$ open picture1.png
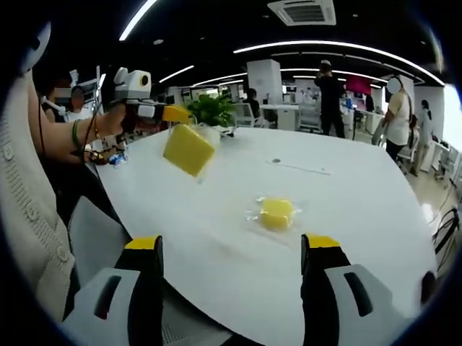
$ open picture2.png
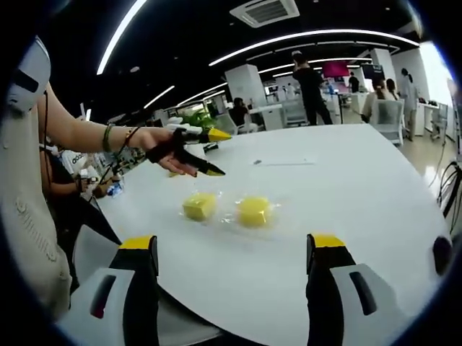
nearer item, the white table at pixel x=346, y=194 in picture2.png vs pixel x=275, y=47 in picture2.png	The white table at pixel x=346, y=194 in picture2.png
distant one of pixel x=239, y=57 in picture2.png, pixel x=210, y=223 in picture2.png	Pixel x=239, y=57 in picture2.png
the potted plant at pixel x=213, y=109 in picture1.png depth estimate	2.7 ft
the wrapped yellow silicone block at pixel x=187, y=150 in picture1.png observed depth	0.9 ft
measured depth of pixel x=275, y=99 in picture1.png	15.8 ft
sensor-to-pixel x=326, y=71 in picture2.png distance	7.1 ft
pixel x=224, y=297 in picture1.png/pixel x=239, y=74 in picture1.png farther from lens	Pixel x=239, y=74 in picture1.png
